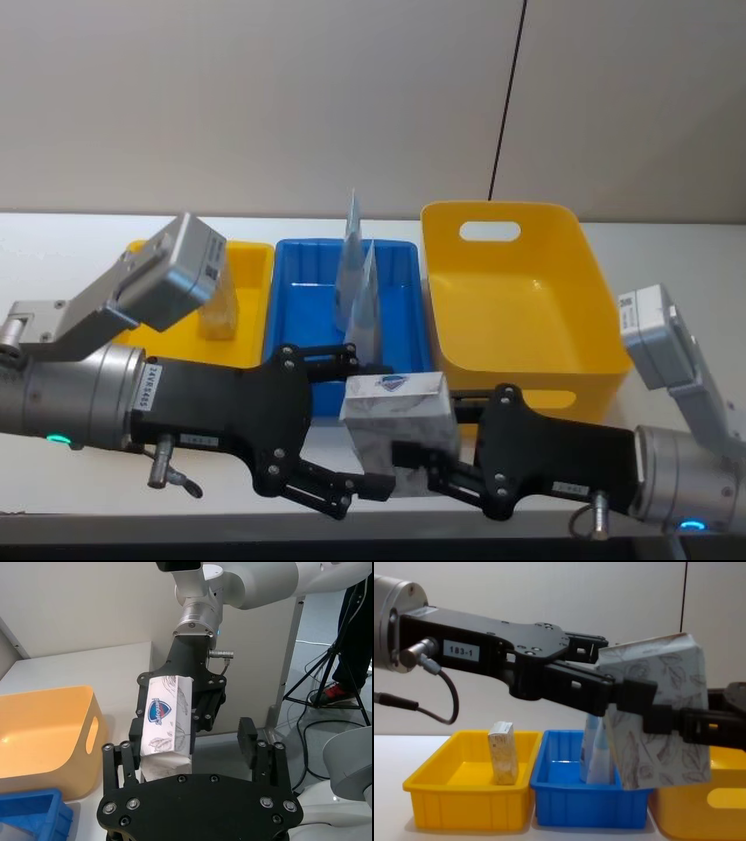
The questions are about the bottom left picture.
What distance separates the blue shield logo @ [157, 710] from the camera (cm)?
14.2 centimeters
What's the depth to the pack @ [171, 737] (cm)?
13.0 centimeters
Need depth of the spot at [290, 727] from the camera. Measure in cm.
149.9 centimeters
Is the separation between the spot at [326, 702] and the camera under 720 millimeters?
no
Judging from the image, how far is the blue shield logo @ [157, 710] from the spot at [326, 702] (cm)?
171.5 centimeters
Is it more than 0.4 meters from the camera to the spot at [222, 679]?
no
